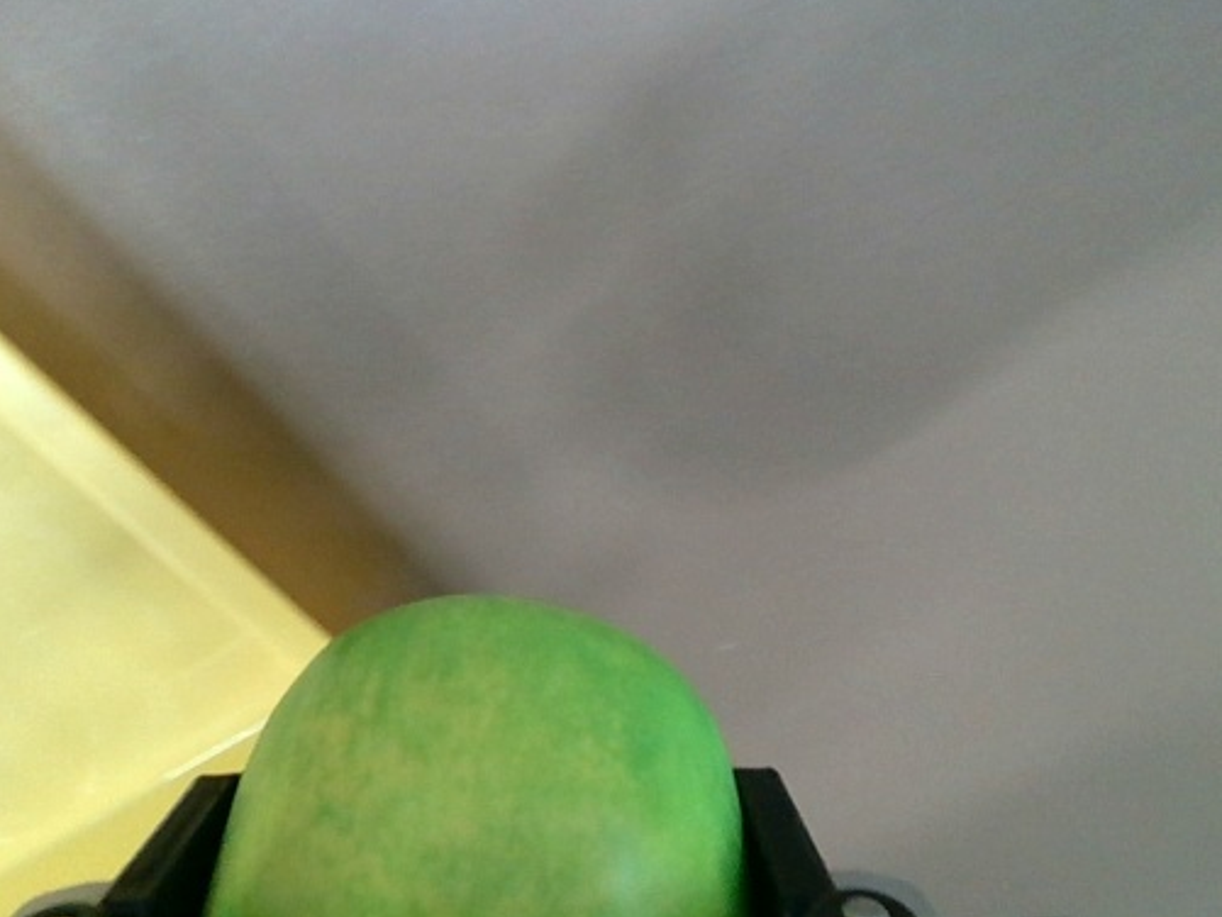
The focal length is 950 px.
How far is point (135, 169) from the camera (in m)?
0.202
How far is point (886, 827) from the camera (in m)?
0.343
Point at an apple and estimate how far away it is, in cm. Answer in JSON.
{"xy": [486, 840], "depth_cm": 10.8}
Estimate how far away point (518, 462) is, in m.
0.248
